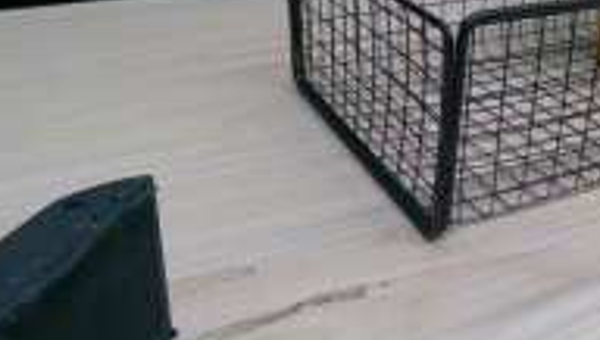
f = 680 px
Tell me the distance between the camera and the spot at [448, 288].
8 inches.
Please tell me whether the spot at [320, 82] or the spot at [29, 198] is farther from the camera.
The spot at [320, 82].
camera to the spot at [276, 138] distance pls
12 inches.
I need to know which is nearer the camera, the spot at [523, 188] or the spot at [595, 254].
The spot at [595, 254].
